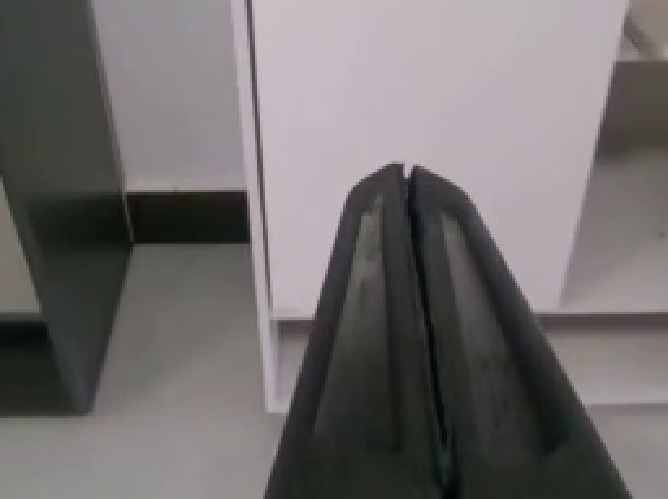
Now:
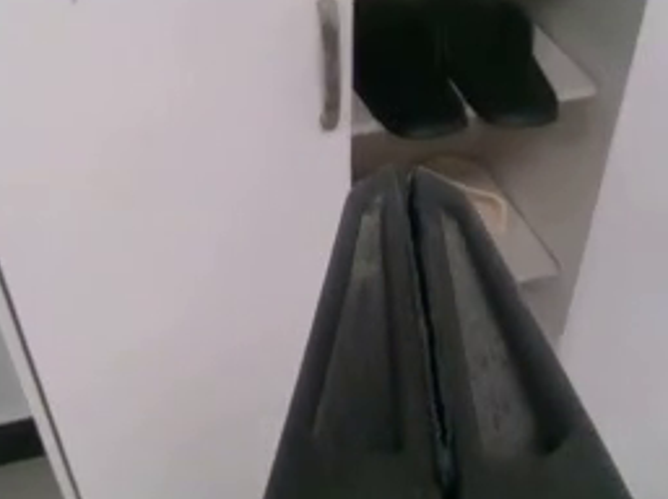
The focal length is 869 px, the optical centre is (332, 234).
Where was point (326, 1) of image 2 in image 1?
out of view
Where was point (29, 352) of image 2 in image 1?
out of view
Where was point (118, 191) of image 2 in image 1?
out of view
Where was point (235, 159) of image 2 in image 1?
out of view
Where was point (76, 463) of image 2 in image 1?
[276, 139]
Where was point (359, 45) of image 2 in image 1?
out of view
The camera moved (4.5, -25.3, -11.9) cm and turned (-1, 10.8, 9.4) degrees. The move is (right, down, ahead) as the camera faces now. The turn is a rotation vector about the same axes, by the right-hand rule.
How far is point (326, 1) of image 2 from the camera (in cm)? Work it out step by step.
Same point in image 1: out of view, so can't triangulate
Depth by eye ≈ 51.0 cm
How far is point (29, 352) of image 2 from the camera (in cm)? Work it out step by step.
Same point in image 1: out of view, so can't triangulate
Depth by eye ≈ 63.0 cm
